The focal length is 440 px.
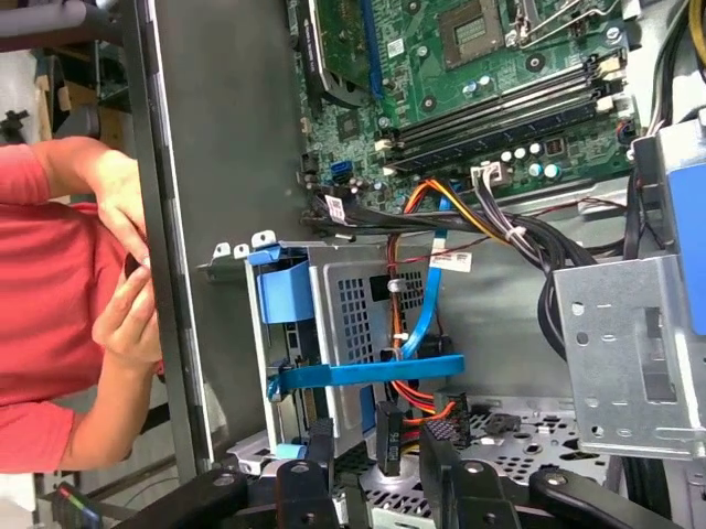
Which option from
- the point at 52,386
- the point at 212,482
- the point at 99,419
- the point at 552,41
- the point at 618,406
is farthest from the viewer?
the point at 52,386

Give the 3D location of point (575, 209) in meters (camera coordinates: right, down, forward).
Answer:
(0.145, -0.038, 0.280)

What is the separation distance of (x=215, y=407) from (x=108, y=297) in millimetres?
615

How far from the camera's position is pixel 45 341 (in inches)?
27.76

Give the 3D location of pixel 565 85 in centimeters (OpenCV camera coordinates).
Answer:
(12.9, -11.1, 26.1)

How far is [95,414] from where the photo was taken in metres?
0.644

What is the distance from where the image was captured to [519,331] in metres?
0.312

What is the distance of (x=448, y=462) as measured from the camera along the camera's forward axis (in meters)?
0.115

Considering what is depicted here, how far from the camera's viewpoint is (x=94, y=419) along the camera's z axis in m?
0.647

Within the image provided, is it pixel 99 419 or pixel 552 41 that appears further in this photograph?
pixel 99 419

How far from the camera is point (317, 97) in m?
0.378

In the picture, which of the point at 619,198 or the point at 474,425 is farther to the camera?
the point at 474,425

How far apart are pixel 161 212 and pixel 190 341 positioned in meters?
0.077

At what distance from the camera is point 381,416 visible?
0.172m

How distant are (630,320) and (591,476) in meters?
0.113

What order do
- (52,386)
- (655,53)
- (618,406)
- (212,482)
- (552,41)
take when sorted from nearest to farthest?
(212,482), (618,406), (655,53), (552,41), (52,386)

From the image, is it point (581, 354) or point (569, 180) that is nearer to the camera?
point (581, 354)

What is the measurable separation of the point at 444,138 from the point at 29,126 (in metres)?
2.319

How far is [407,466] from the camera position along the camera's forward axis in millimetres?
214

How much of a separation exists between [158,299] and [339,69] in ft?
0.634

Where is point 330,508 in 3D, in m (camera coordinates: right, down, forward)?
(-0.004, 0.051, 0.092)

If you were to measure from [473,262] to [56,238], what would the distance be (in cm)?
72.1

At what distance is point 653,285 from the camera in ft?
0.425
